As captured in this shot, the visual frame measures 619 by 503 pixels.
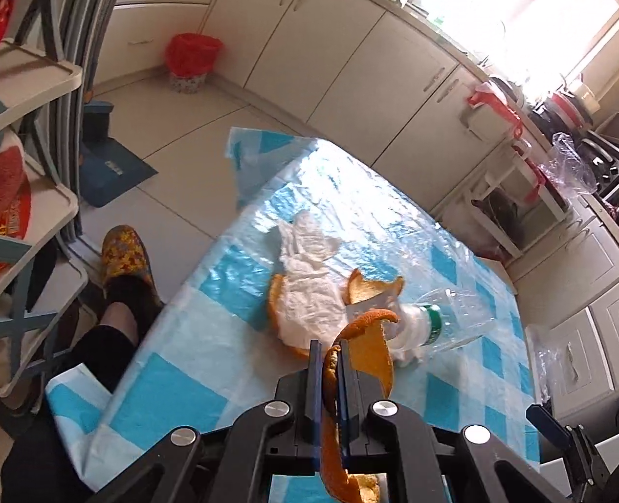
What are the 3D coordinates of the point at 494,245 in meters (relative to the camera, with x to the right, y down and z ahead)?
(0.791, -0.038, 1.125)

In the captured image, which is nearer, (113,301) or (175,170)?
(113,301)

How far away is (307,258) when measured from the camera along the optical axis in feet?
0.803

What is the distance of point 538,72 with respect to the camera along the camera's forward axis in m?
1.102

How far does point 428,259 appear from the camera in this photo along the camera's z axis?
0.395 m

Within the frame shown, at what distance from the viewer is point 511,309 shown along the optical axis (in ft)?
1.510

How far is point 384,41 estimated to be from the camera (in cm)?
98.2

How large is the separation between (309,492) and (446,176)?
4.433 ft

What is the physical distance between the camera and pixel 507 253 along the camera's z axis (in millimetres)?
1122

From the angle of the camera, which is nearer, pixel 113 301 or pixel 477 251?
pixel 113 301

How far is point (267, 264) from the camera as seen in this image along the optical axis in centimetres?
24.6

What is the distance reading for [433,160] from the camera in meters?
1.219

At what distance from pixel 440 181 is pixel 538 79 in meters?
0.968

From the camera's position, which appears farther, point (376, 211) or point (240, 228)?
point (376, 211)

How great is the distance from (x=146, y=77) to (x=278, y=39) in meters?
0.605

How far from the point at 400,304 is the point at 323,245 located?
0.284 ft

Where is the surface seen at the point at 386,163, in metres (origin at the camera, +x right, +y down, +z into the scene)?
(0.349, -0.409, 1.309)

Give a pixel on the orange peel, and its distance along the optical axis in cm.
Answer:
(330, 452), 8.7 cm
